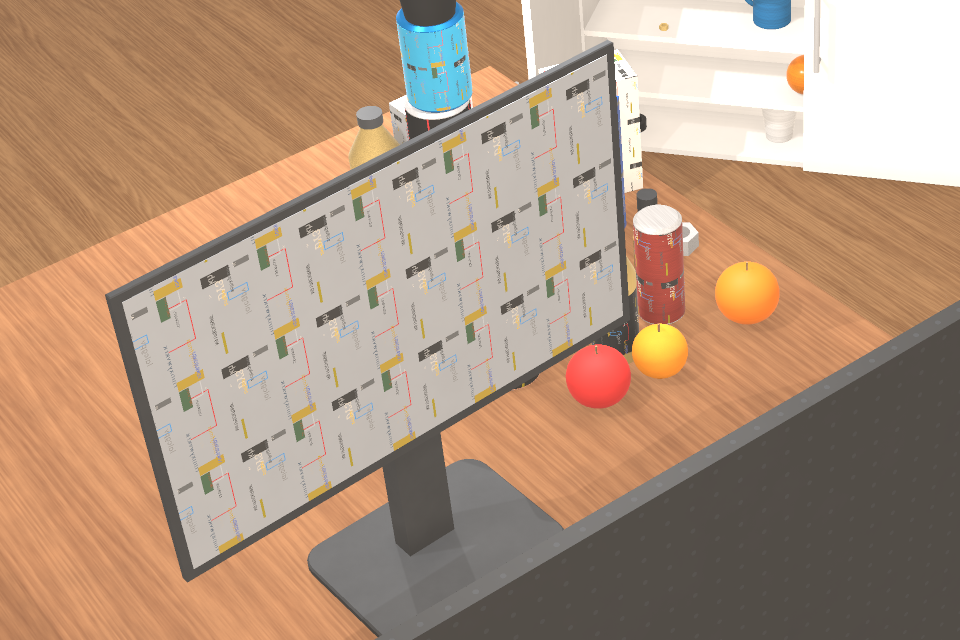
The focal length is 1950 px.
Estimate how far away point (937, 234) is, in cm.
367.9
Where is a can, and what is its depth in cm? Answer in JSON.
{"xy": [659, 264], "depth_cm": 211.7}
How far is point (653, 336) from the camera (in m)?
2.077
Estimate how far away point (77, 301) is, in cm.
231.3
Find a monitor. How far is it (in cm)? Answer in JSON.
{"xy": [384, 342], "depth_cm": 174.1}
